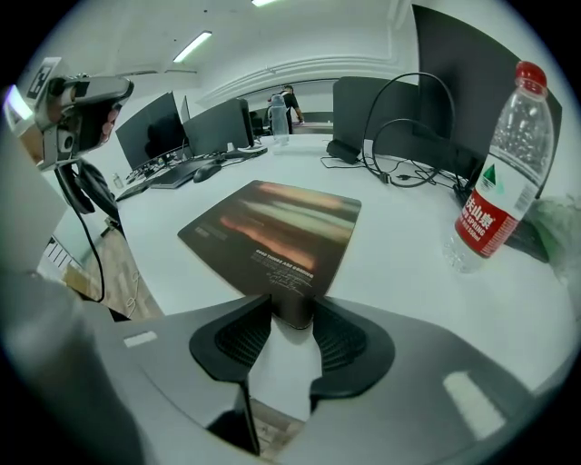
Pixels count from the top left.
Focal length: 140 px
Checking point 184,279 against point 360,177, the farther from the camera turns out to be point 360,177.
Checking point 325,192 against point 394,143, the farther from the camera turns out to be point 394,143.
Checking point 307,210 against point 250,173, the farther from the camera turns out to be point 250,173.
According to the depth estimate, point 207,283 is 12.5 cm from the camera.
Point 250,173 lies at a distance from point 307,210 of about 23.9 cm.
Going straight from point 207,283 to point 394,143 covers 56.6 cm.
